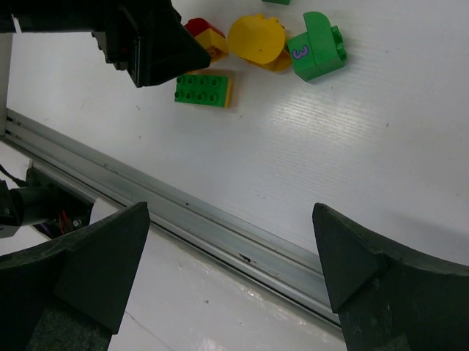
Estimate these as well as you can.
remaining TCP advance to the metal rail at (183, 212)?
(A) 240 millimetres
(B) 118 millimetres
(B) 118 millimetres
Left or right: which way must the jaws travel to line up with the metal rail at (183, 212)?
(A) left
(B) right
(A) left
